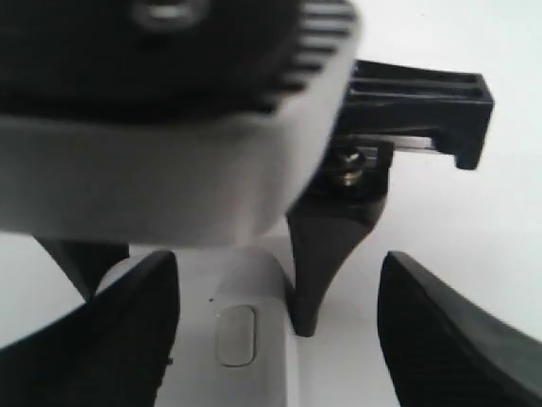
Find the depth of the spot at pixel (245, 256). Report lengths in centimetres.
around 16.8 cm

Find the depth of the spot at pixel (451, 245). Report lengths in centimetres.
around 18.4 cm

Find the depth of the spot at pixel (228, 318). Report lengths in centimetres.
around 15.9 cm

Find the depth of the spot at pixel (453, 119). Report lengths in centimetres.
around 11.5 cm

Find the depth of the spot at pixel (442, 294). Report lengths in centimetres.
around 9.4 cm

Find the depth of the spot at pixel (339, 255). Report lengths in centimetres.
around 13.0 cm

